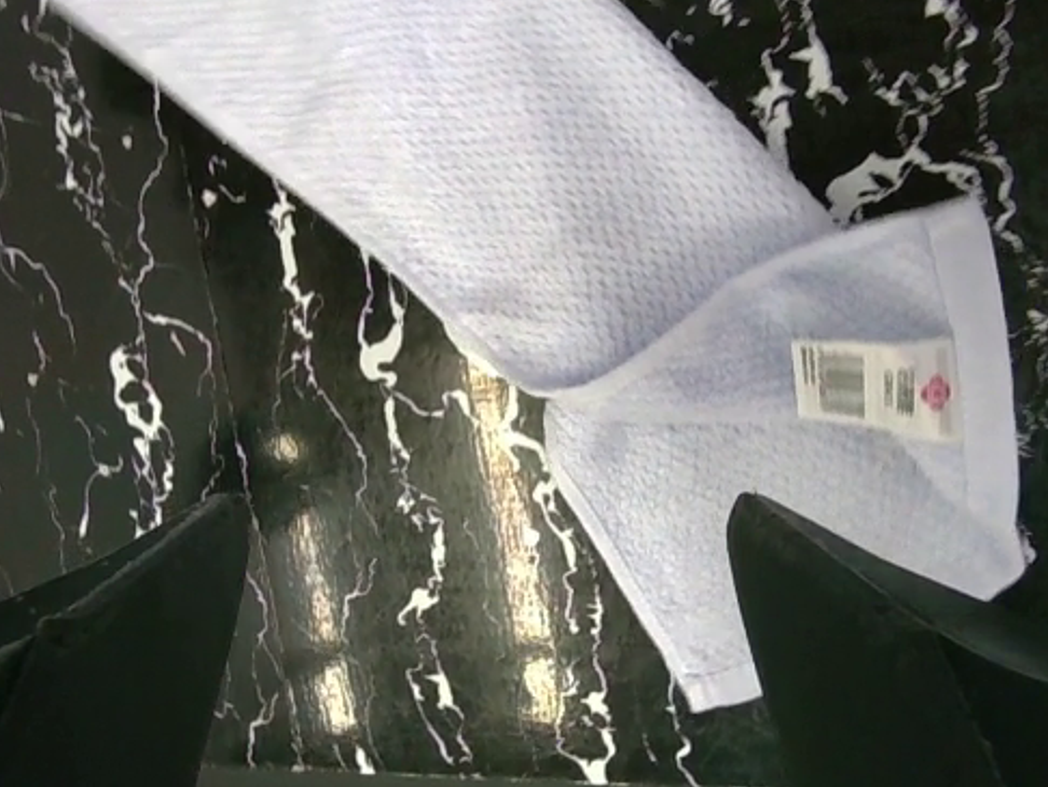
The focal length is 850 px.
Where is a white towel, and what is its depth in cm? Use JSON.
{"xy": [380, 37], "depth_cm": 28.8}
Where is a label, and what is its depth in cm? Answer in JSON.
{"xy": [898, 389], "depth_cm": 25.5}
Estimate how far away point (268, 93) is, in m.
0.307
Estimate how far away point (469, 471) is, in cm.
32.9
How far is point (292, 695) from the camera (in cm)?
37.7
